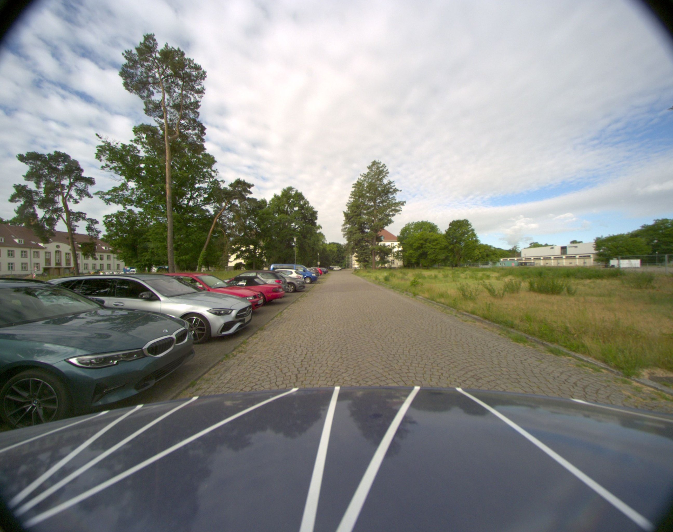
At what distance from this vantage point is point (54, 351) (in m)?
2.50

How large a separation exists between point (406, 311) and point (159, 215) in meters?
48.1

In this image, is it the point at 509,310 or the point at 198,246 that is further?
the point at 198,246

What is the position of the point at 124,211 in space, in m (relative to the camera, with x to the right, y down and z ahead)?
(-52.14, -14.02, 57.67)

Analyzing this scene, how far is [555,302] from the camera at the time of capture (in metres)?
9.41

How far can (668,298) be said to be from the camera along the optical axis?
909cm

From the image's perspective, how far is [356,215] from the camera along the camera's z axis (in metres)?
62.9

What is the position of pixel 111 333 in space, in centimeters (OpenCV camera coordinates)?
(-291, 83, 304)

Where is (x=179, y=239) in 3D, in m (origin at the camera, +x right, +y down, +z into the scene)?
(-28.49, -5.23, 42.51)

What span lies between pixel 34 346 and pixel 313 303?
8.82 metres

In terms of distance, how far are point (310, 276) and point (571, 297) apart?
18258mm

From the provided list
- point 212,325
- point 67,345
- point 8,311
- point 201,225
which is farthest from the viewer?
point 201,225

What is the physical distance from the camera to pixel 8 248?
225 ft

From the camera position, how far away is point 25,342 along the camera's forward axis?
2594 millimetres

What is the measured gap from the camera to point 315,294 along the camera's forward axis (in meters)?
14.7

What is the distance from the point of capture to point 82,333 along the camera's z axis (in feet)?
9.74

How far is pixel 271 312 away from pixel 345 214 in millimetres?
57282

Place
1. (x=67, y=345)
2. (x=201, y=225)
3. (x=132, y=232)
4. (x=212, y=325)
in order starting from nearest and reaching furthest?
(x=67, y=345) < (x=212, y=325) < (x=201, y=225) < (x=132, y=232)

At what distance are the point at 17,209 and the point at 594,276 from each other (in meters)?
67.9

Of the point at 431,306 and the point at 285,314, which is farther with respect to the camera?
the point at 431,306

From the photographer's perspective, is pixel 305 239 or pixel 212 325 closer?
pixel 212 325

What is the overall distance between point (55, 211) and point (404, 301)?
57001 millimetres

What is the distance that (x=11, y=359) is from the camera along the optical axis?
2275mm
